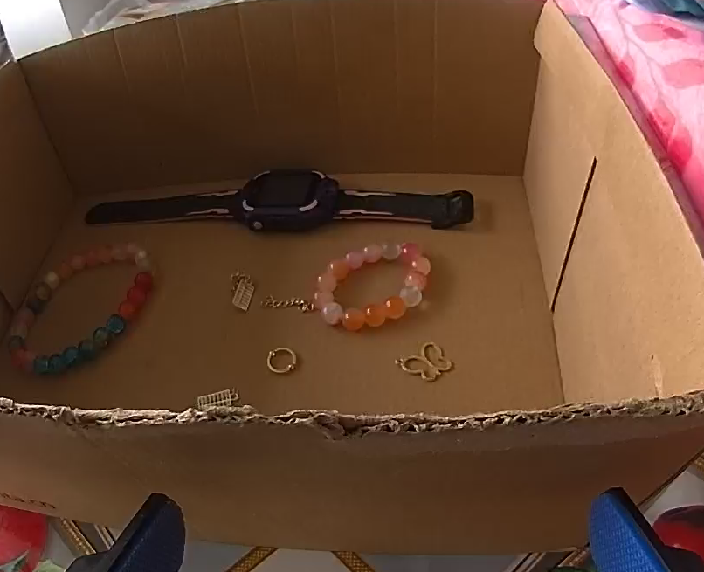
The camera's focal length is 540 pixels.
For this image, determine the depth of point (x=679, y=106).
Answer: Approximately 34.6 cm.
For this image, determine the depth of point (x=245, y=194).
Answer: Approximately 29.3 cm.
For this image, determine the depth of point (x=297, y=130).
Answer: Approximately 29.8 cm.
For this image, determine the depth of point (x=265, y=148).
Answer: Approximately 30.7 cm.
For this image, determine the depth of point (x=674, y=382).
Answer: Approximately 10.9 cm.
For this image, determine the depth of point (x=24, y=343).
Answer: Approximately 25.6 cm.
